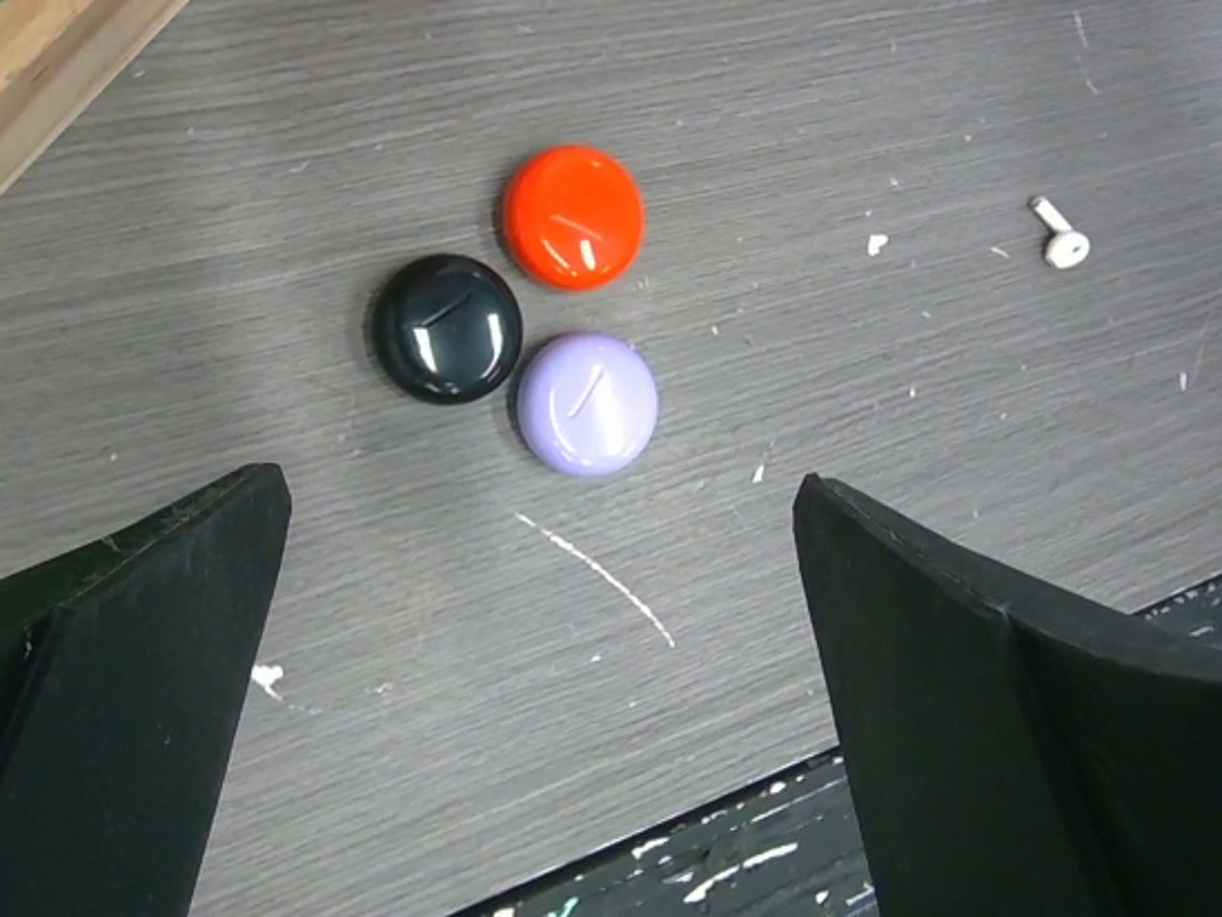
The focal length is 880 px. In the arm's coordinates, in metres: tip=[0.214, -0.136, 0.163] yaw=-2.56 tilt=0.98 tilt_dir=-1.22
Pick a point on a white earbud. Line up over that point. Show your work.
White earbud: at (1067, 250)
Going straight down, the gripper lands at: (394, 461)
Error right in the image ≈ 0.283 m
Error up in the image ≈ 0.093 m
Image right, in the arm's axes = (cos(yaw), sin(yaw)) = (cos(-2.56), sin(-2.56)) = (-0.836, -0.549)
Image up, in the arm's axes = (-sin(yaw), cos(yaw)) = (0.549, -0.836)
Move = error right × image right + error up × image up = 0.283 × (-0.836, -0.549) + 0.093 × (0.549, -0.836) = (-0.186, -0.233) m
Target = tip + move = (0.214, -0.136) + (-0.186, -0.233) = (0.028, -0.369) m
Distance to move = √((-0.186)² + (-0.233)²) = 0.298 m
Lined up to begin with (within 0.02 m)? 0.298 ≥ 0.02, so no
